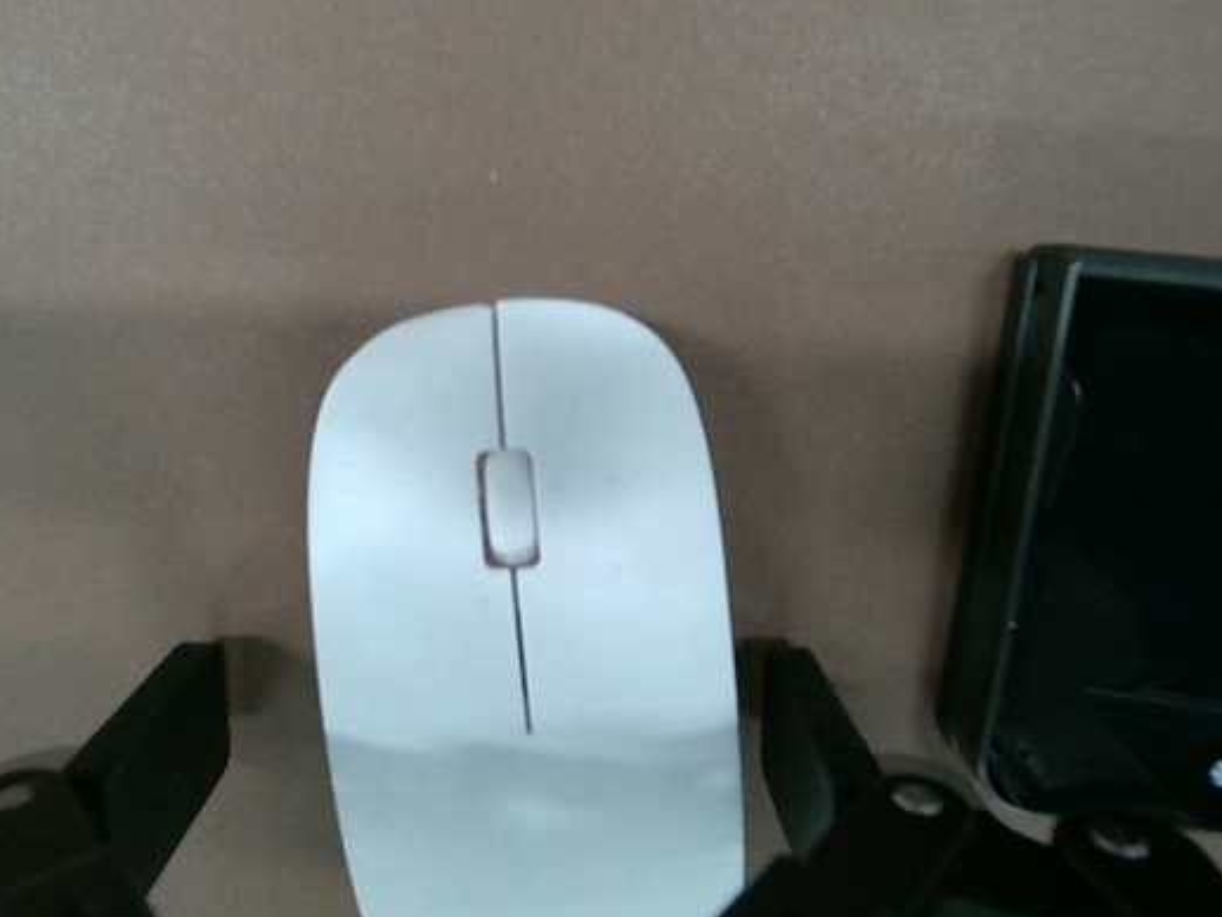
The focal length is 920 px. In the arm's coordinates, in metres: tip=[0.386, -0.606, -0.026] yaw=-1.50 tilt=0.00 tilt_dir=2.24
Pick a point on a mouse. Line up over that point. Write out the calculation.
Mouse: pixel (518, 582)
Spot straight below the gripper: (496, 713)
Offset right in the image ≈ 0.007 m
Offset up in the image ≈ 0.037 m
Image right, in the arm's axes = (cos(yaw), sin(yaw)) = (cos(-1.50), sin(-1.50)) = (0.071, -0.997)
Image up, in the arm's axes = (-sin(yaw), cos(yaw)) = (0.997, 0.071)
Move = offset right × image right + offset up × image up = 0.007 × (0.071, -0.997) + 0.037 × (0.997, 0.071) = (0.037, -0.004) m
Goal = tip + move = (0.386, -0.606) + (0.037, -0.004) = (0.423, -0.610) m
Distance to move = √(0.037² + (-0.004)²) = 0.037 m
Lined up before the move (within 0.02 m)? 0.037 ≥ 0.02, so no
